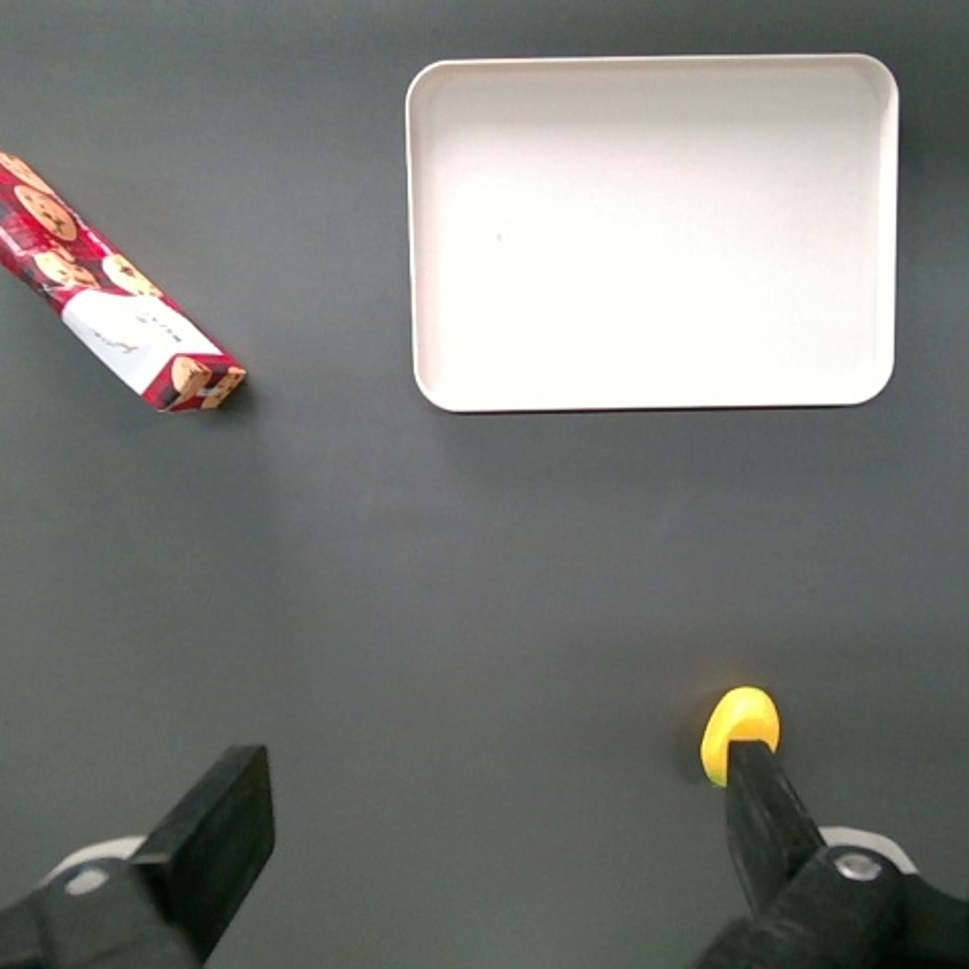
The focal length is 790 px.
### how long the tray in real life
In meters, please.
roughly 0.37 m

### For a two-finger grasp, how wide is the tray? In meters, please.
roughly 0.26 m

### Looking at this photo, what's the depth of the tray? In meters, please.
roughly 0.60 m

